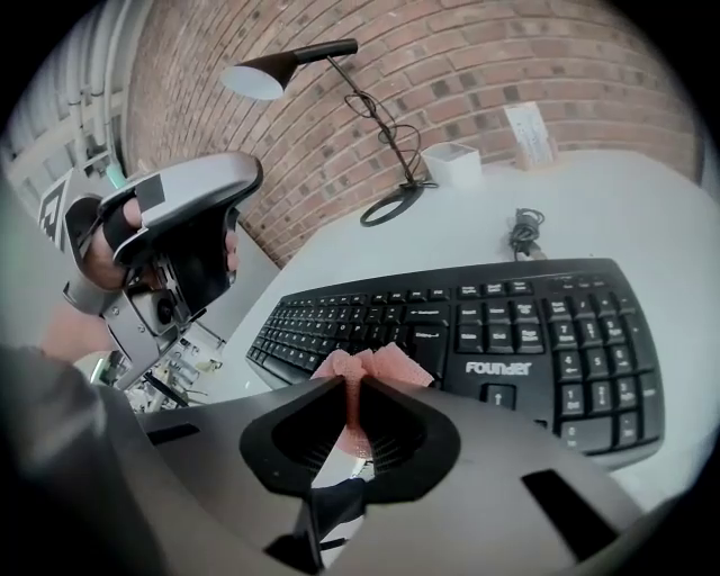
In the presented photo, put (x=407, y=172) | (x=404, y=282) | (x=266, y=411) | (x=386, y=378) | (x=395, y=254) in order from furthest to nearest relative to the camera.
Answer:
1. (x=407, y=172)
2. (x=395, y=254)
3. (x=404, y=282)
4. (x=386, y=378)
5. (x=266, y=411)

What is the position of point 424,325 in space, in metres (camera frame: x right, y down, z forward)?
(0.053, 0.026, 0.124)

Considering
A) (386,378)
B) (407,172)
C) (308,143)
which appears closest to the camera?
(386,378)

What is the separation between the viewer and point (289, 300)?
0.934ft

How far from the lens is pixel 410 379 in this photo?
102 millimetres

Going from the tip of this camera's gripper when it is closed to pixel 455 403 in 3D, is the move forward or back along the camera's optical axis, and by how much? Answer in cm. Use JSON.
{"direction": "back", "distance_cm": 4.4}

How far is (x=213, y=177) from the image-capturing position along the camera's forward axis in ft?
0.232

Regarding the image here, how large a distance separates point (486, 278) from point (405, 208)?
0.977ft

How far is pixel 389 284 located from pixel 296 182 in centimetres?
64.4

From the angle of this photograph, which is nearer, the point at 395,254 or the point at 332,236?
the point at 395,254

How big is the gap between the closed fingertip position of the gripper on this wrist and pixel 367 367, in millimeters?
15

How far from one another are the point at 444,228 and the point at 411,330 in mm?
186

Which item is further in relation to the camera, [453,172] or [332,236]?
[332,236]

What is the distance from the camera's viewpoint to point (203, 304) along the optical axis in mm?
116

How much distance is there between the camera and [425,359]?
10.7 cm

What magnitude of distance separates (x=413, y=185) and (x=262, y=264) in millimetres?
813

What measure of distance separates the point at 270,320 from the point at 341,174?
0.522 meters

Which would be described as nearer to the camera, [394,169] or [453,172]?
[453,172]

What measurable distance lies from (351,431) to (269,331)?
21.0cm

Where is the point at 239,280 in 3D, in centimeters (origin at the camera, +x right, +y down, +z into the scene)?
(-57.6, -5.8, 74.2)

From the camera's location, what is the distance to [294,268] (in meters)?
0.485

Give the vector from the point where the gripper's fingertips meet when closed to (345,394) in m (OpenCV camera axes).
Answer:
(0.001, 0.012, -0.007)

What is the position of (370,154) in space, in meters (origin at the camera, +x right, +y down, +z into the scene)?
(0.046, -0.427, 0.441)

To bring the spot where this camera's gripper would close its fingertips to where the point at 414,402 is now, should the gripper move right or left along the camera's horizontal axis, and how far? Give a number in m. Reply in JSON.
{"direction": "right", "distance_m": 0.034}

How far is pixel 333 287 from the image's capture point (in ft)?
0.761

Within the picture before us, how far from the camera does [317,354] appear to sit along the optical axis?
165 mm

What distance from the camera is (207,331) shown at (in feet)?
1.930
